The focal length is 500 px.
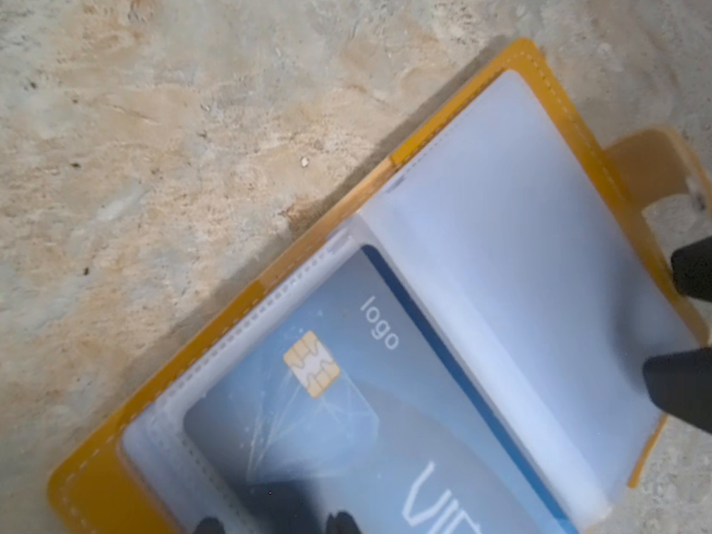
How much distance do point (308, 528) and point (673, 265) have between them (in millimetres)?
130

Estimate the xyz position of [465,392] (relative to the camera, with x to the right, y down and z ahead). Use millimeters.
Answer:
(24, 27, 121)

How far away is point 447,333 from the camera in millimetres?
122

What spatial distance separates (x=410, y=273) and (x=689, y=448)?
0.363 ft

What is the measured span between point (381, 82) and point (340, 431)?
84 millimetres

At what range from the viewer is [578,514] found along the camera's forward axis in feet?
0.44

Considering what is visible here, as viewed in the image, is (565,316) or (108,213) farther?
(565,316)

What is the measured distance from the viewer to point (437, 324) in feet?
0.40

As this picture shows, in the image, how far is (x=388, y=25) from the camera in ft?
0.45

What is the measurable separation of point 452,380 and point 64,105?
104 mm

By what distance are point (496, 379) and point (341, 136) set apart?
68mm

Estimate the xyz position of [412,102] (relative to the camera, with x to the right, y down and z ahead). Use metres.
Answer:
(0.014, -0.042, 0.138)

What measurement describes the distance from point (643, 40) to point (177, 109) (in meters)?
0.16

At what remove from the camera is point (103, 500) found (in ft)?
0.30

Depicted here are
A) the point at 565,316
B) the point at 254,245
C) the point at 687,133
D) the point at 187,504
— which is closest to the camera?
the point at 187,504

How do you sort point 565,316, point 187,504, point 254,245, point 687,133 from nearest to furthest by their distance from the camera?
point 187,504 < point 254,245 < point 565,316 < point 687,133

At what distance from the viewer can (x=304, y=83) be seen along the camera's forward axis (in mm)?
124

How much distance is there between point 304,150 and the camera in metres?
0.12

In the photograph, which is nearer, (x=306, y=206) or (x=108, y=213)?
(x=108, y=213)

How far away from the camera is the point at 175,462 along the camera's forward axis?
91 millimetres

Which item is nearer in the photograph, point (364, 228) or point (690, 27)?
point (364, 228)

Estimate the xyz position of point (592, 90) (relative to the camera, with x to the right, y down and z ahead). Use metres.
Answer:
(0.072, -0.052, 0.168)

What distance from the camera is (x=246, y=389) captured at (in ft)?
0.32
